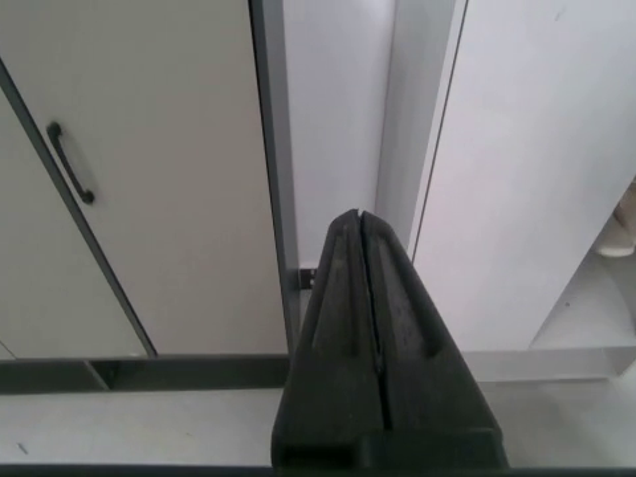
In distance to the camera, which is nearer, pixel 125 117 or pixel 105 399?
pixel 125 117

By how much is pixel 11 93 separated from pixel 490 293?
687mm

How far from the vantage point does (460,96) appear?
17.62 inches

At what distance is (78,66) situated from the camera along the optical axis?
0.419 meters

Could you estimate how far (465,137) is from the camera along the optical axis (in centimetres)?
48.9

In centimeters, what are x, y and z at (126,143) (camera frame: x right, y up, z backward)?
(-21.0, 10.4, -48.0)

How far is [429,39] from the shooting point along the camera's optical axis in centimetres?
46.4

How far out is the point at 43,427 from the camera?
870 mm

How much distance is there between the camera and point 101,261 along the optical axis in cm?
61.8

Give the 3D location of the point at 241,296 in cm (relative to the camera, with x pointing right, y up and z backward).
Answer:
(-12.0, -9.1, -69.0)

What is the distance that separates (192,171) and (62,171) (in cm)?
14.8

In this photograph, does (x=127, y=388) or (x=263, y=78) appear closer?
(x=263, y=78)

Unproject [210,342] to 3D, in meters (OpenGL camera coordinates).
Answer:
(-0.195, -0.188, -0.785)

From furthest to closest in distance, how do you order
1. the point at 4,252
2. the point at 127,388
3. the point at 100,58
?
1. the point at 127,388
2. the point at 4,252
3. the point at 100,58

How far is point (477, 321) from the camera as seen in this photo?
76.0cm

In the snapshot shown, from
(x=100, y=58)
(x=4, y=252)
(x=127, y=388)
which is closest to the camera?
(x=100, y=58)

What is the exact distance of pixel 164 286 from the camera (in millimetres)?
665

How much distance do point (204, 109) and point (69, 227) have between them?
266 mm

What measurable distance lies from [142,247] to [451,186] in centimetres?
42.0

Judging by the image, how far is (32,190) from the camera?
1.715 feet

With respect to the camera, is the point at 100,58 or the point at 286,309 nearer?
the point at 100,58

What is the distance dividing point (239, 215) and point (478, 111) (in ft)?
1.015

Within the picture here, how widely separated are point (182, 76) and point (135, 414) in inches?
28.81
